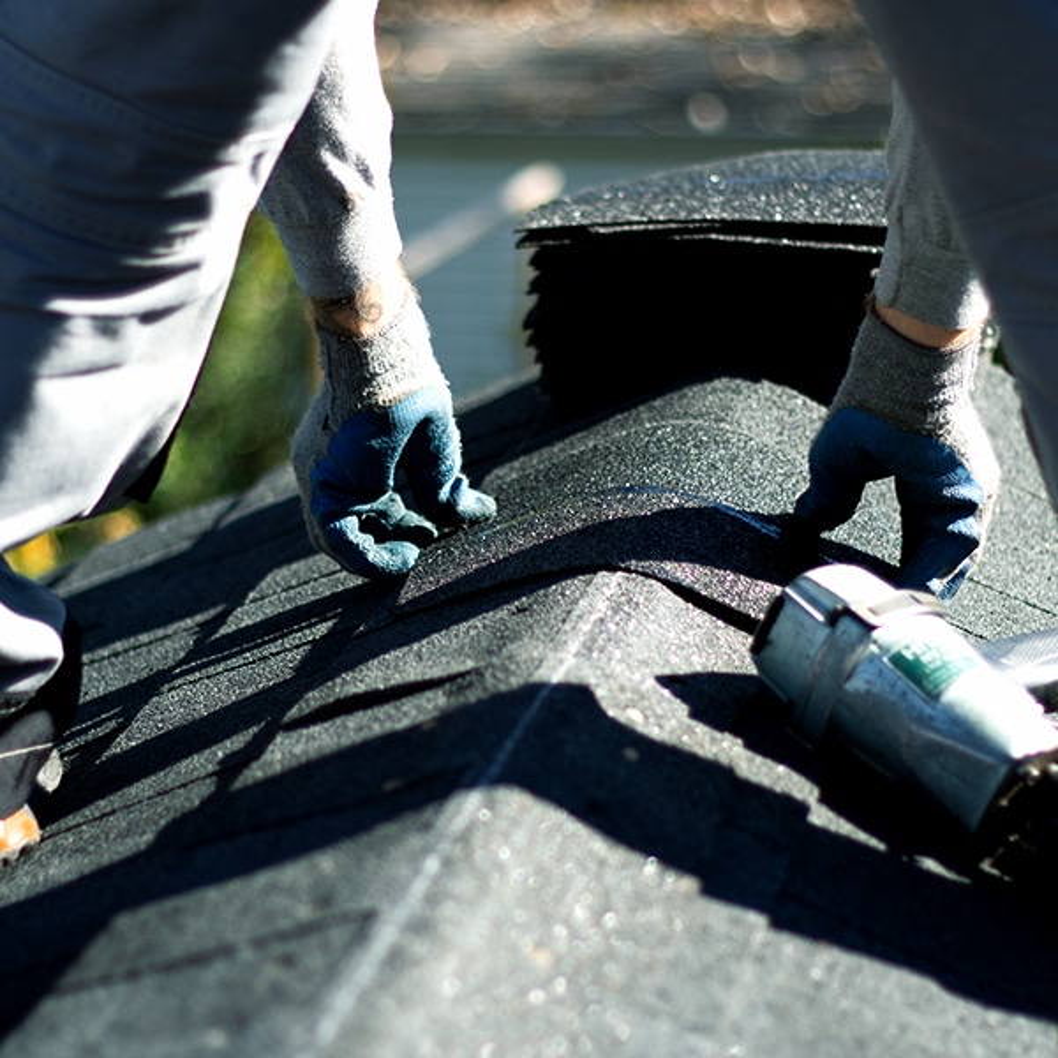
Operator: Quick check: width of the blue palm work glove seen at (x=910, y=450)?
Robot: I'd put it at 0.11 m.
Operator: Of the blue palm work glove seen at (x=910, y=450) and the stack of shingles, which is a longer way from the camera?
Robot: The more distant is the stack of shingles.
